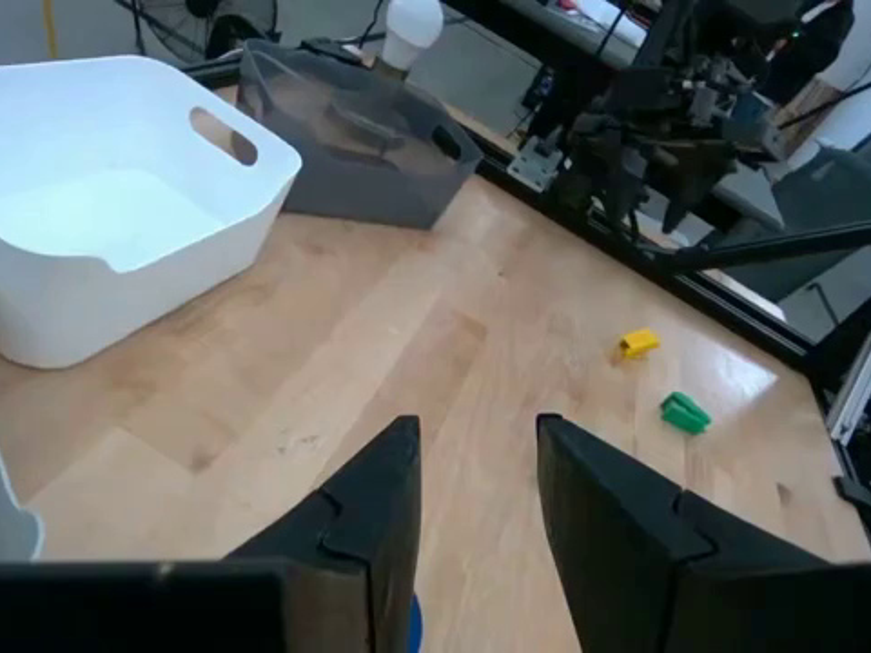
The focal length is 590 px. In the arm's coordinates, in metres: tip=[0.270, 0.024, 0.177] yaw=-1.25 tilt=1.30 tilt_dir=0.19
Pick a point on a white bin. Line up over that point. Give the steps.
White bin: at (104, 211)
Going straight down, the gripper lands: below the image
Gap right in the image ≈ -0.159 m
Gap up in the image ≈ 0.272 m
Image right, in the arm's axes = (cos(yaw), sin(yaw)) = (cos(-1.25), sin(-1.25)) = (0.315, -0.949)
Image up, in the arm's axes = (-sin(yaw), cos(yaw)) = (0.949, 0.315)
Move = gap right × image right + gap up × image up = -0.159 × (0.315, -0.949) + 0.272 × (0.949, 0.315) = (0.208, 0.237) m
Target = tip + move = (0.270, 0.024) + (0.208, 0.237) = (0.478, 0.261) m
Length of the move = √(0.208² + 0.237²) = 0.315 m
Already lined up (within 0.02 m)? 0.315 ≥ 0.02, so no
